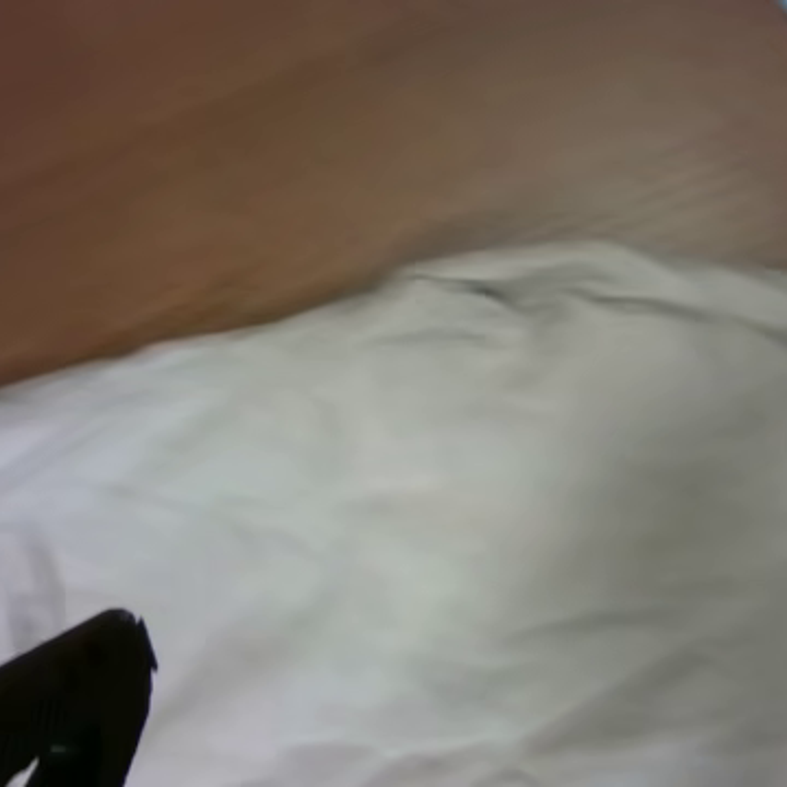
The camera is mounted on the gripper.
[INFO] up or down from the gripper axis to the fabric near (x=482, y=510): down
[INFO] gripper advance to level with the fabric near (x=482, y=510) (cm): 21.8
